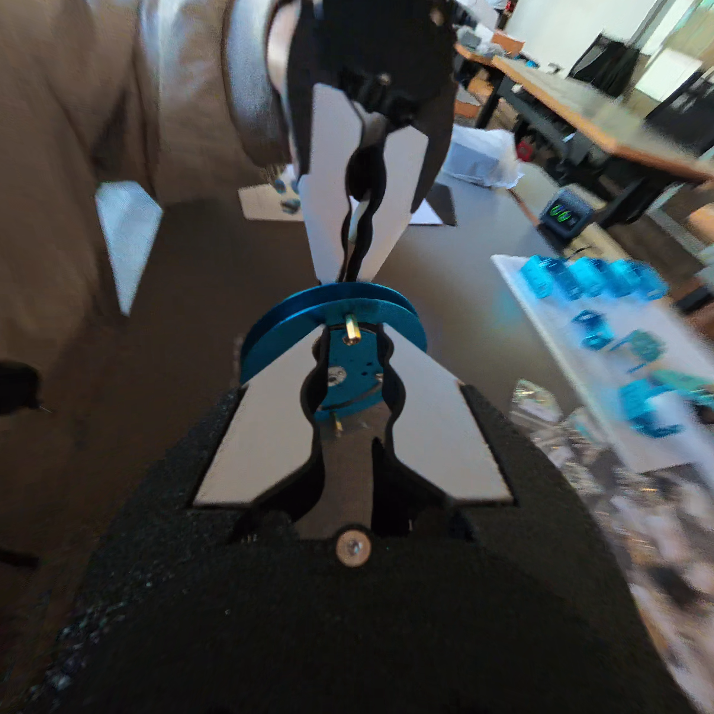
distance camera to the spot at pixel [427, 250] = 0.409 metres
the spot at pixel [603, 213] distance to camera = 1.484 metres
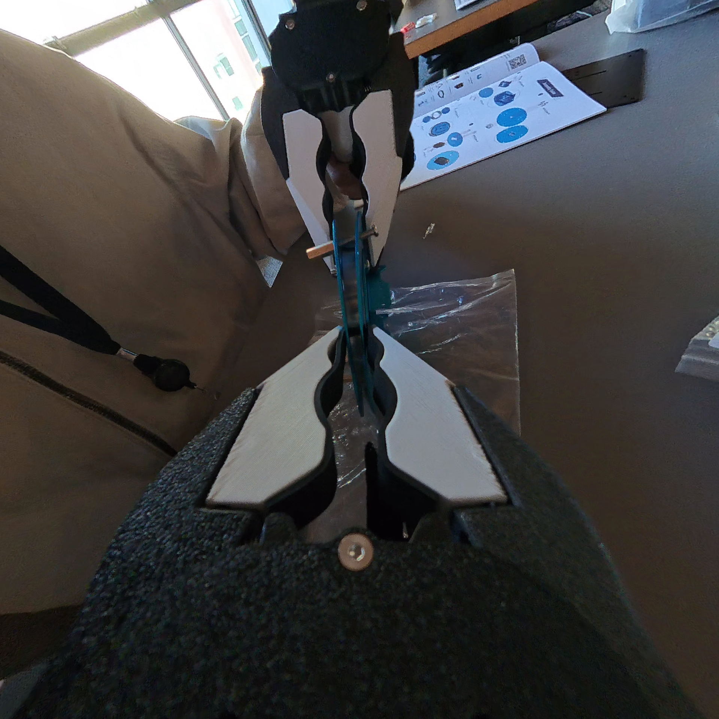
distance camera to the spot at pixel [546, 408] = 0.177 metres
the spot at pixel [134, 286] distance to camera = 0.290 metres
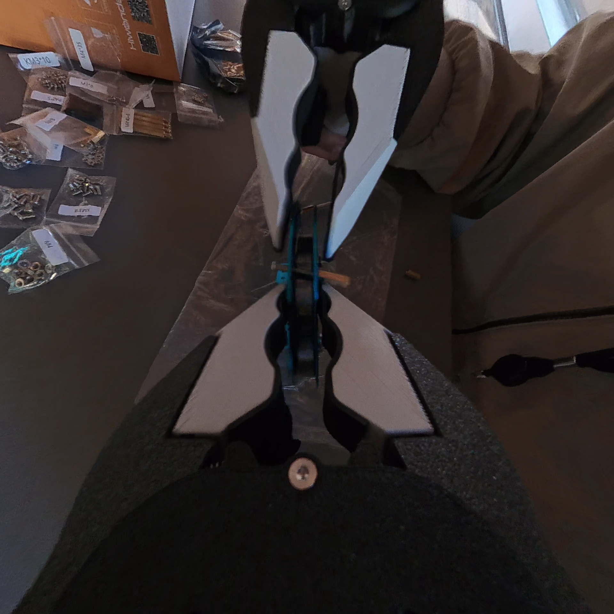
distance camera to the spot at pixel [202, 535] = 0.043 metres
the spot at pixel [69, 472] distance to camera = 0.161 metres
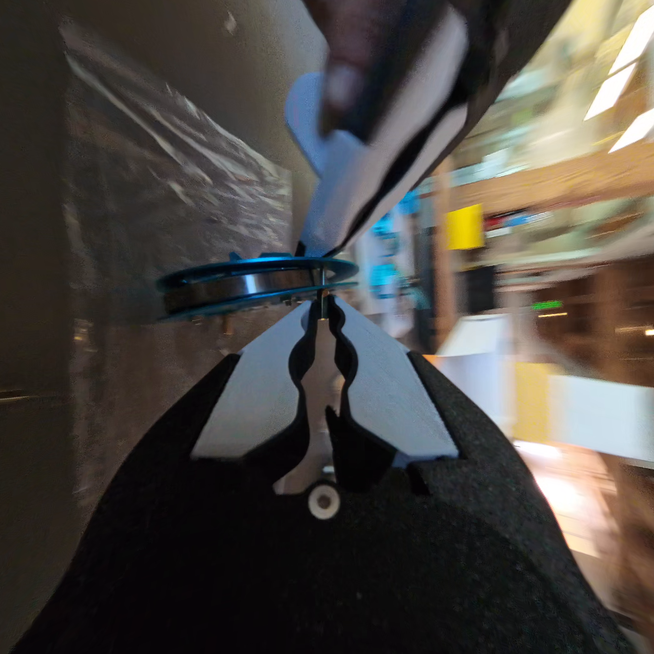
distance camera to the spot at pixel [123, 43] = 0.159 metres
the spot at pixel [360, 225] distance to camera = 0.138 metres
